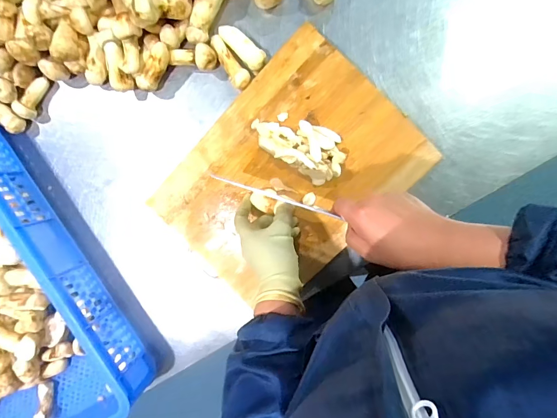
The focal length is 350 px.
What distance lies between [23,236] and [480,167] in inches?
27.66

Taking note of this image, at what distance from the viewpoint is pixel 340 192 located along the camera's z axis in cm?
54.0

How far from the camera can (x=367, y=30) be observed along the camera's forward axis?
0.52m

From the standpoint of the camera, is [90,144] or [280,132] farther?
[90,144]

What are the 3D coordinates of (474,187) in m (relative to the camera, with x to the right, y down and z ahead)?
(0.296, -0.033, 0.533)

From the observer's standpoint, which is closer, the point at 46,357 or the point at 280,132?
the point at 280,132

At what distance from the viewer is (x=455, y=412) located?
0.14 metres

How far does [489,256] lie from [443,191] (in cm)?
24.1

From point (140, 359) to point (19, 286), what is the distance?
0.24 meters

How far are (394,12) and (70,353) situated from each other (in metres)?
0.78

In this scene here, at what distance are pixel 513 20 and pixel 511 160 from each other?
195 mm

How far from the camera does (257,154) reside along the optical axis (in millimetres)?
551

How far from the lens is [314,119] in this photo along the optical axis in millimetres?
532

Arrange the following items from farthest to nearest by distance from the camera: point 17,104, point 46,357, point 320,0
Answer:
point 46,357 > point 17,104 > point 320,0

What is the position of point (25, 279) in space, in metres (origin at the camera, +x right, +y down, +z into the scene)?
(-0.437, 0.122, 0.608)

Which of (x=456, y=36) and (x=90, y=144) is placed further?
(x=90, y=144)

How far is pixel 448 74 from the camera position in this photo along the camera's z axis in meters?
0.51

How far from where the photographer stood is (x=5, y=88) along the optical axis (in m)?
0.58

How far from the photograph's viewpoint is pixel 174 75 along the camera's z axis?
22.19 inches

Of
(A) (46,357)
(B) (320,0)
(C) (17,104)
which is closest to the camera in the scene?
(B) (320,0)

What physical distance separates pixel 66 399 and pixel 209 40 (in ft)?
2.32

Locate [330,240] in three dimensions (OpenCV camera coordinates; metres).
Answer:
(0.081, 0.049, 0.548)

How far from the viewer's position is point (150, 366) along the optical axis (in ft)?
2.09
